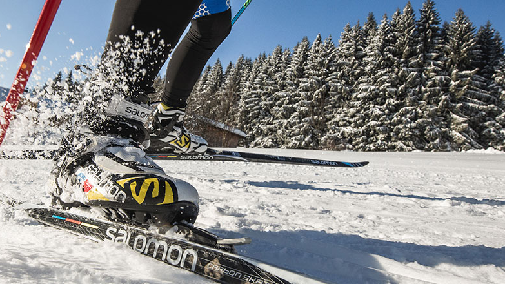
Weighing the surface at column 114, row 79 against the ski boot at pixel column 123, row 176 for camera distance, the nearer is the ski boot at pixel column 123, row 176.
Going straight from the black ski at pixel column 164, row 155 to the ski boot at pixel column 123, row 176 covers 81.4 centimetres.
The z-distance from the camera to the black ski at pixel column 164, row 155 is 149.9 centimetres.
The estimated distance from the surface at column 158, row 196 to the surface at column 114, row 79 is 28.0 centimetres.
